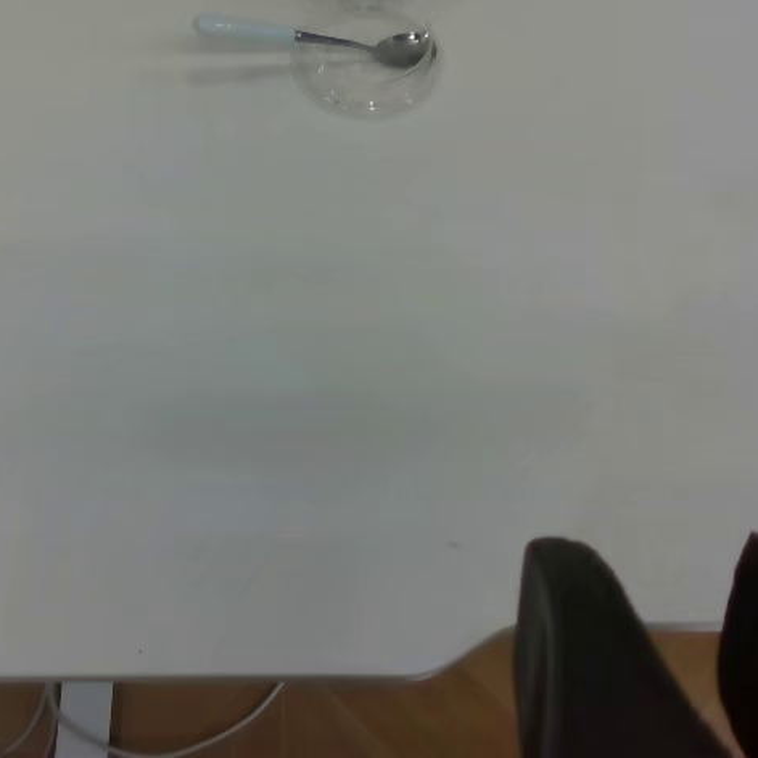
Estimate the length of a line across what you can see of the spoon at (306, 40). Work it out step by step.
True size ≈ 14.3 cm
Endpoints: (197, 31), (427, 51)
Size in the image = √((427 − 197)² + (51 − 31)²) = 231 px
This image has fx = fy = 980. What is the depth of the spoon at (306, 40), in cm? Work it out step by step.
Depth = focal length × true size / size in the image = 980 × 14.3 / 231 = 60.7 cm
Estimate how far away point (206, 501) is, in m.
0.492
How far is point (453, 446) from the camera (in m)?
0.508
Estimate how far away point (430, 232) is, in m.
0.561
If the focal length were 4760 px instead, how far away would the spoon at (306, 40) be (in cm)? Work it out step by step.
Depth = focal length × true size / size in the image = 4760 × 14.3 / 231 = 294.7 cm
